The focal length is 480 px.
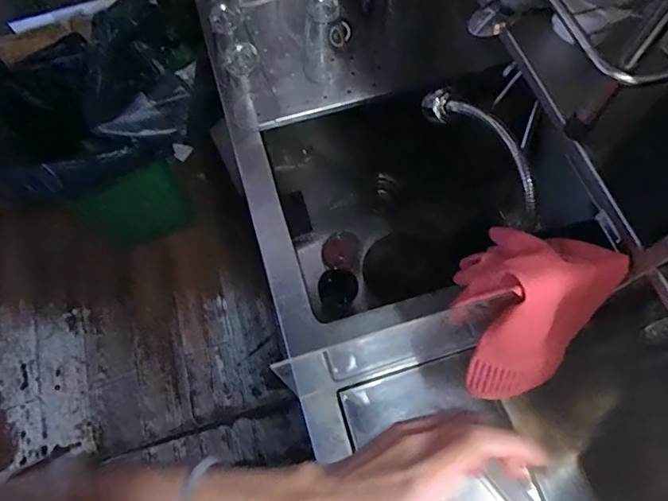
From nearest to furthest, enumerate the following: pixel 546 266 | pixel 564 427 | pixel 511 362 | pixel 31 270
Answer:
1. pixel 546 266
2. pixel 511 362
3. pixel 564 427
4. pixel 31 270

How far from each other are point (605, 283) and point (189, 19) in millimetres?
1279

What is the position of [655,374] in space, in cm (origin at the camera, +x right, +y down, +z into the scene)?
(42.9, 16.5, 63.4)

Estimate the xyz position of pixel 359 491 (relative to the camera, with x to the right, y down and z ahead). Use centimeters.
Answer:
(1.7, 15.9, 31.4)

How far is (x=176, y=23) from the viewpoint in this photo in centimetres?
131.9

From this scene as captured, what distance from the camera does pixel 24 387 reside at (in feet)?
4.74

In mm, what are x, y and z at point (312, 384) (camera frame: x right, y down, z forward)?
(-30, 190, 673)

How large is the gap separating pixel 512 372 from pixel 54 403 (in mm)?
1433

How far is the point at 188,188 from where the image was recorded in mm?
1758

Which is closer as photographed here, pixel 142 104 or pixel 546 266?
pixel 546 266

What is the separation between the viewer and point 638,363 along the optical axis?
0.66m

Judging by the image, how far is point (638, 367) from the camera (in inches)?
25.68

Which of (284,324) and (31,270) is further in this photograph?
(31,270)

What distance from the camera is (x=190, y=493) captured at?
36.2 centimetres

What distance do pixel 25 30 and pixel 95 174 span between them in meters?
0.45

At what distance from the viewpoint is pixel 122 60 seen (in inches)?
53.53

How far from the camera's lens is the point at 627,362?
26.19 inches

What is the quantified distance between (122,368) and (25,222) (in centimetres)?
64.6

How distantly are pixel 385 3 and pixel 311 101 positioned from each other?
242 mm

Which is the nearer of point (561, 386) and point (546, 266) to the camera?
point (546, 266)

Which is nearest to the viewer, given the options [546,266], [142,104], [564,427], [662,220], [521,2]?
[662,220]

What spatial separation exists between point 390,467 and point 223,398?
1.22 m

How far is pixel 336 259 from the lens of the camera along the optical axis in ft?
3.34
